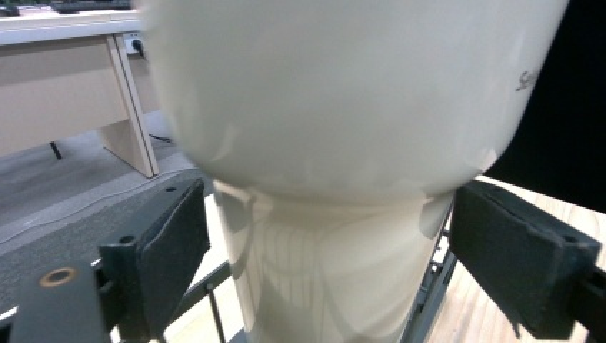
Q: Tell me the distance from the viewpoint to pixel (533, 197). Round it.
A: Roughly 38 cm.
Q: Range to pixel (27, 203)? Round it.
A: 146 cm, roughly.
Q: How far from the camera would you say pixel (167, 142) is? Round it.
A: It's 197 cm away.
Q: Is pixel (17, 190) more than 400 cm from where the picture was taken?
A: no
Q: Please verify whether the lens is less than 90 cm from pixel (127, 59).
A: no
